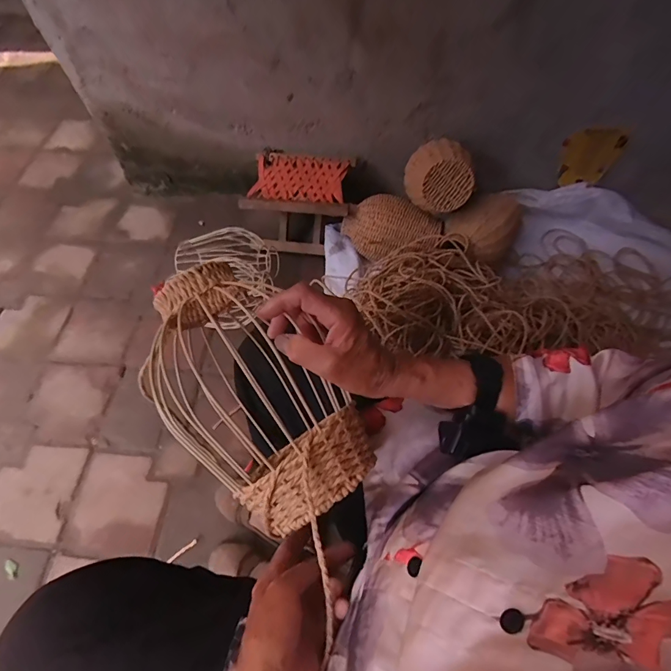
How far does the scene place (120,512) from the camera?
2.723 feet

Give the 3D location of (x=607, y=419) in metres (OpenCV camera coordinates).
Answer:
(0.181, 0.056, 0.266)

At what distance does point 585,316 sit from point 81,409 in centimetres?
127.1

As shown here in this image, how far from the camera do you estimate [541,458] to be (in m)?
0.275

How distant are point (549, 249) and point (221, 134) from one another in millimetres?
1090

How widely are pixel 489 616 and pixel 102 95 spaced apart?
136.2 centimetres

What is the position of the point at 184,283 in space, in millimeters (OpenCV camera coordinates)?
(-141, -48, 374)

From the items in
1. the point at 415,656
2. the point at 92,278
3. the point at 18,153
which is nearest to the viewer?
the point at 415,656

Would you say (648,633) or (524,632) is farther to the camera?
(524,632)

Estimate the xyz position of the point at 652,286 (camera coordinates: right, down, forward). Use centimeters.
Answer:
(91.5, -14.2, 115.0)

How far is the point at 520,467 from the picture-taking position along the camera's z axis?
0.922 feet

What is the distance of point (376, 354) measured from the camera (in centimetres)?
35.4

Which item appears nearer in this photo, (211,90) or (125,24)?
(125,24)

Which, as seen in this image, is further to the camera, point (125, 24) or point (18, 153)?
point (18, 153)

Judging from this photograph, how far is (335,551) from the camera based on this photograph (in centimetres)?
38.1

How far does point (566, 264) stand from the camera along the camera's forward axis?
3.984 ft

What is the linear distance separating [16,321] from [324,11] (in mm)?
1099

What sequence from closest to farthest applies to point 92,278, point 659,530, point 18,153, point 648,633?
point 648,633 < point 659,530 < point 92,278 < point 18,153

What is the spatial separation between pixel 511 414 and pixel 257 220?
1.119 m

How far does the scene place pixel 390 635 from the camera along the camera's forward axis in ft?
0.835

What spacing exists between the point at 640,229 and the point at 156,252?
4.841 ft

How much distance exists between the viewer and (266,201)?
1079mm

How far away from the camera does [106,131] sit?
3.876 feet
